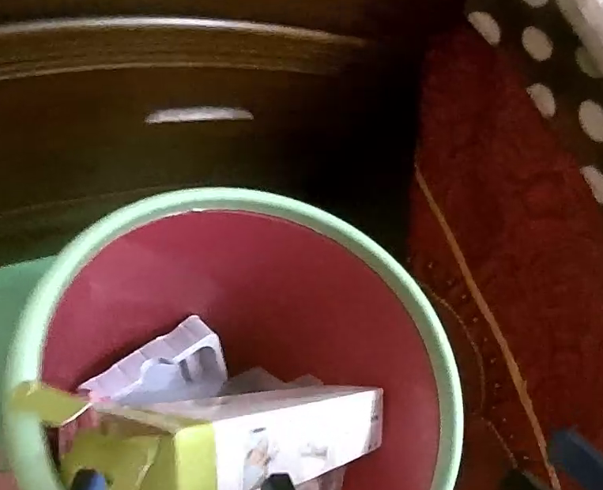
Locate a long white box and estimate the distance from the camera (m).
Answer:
[295,438], 0.223 m

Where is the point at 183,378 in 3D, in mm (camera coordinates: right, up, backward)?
(-97, -110, -384)

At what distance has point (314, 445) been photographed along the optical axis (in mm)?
237

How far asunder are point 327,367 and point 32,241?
1.023ft

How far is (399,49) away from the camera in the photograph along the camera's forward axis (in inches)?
16.90

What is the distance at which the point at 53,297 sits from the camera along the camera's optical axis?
0.191 m

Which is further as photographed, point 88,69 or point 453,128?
point 453,128

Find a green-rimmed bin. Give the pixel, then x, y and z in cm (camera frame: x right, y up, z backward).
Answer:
[452, 390], at (9.4, -8.1, -27.4)

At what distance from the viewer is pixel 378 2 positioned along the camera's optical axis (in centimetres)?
36.5

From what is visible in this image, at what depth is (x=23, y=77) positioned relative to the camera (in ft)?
0.890

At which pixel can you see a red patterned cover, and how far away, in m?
(516, 294), 0.411 m

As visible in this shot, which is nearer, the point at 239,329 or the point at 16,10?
the point at 16,10

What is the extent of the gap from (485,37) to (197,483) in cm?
41.1

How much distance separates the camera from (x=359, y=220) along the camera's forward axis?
1.941 feet

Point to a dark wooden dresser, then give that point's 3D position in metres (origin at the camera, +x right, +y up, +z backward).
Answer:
(161, 136), at (-0.114, 0.096, -0.399)

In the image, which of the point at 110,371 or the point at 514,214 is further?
the point at 514,214

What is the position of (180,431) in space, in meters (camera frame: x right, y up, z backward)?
(-0.043, -0.067, -0.162)

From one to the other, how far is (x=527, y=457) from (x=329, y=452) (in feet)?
0.913

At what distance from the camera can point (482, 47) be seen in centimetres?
39.3

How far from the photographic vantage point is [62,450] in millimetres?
167

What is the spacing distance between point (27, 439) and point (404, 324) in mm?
229
